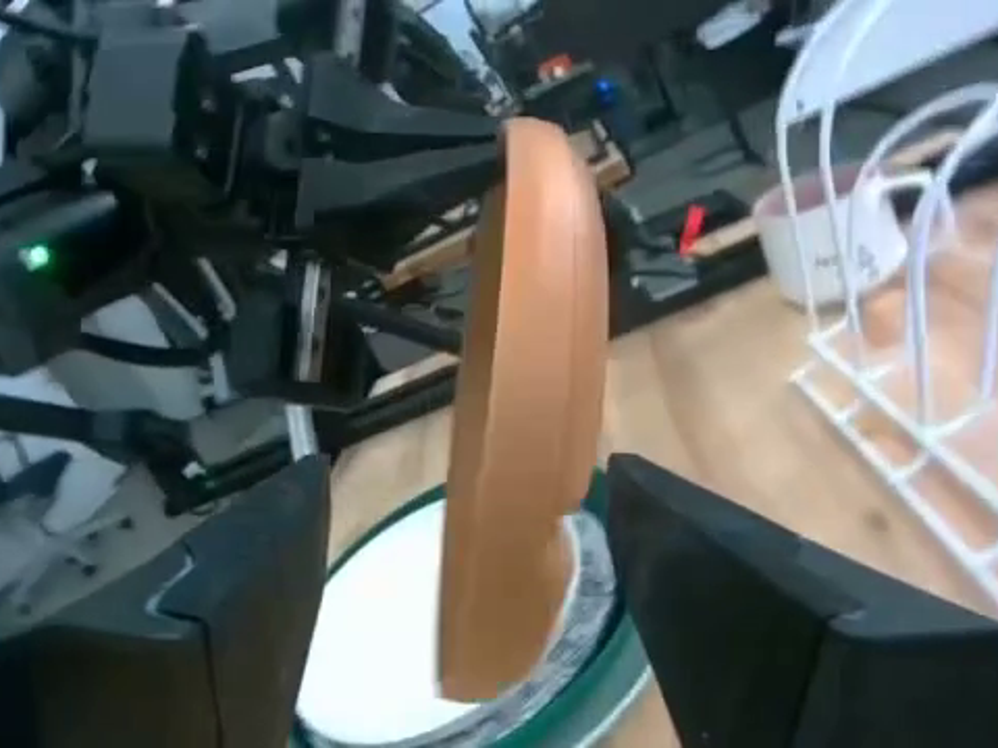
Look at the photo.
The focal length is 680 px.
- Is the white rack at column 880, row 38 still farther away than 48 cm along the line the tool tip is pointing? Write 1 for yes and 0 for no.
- 0
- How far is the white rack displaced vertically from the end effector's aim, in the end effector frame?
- Up: 10 cm
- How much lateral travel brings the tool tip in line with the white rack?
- Right: 25 cm
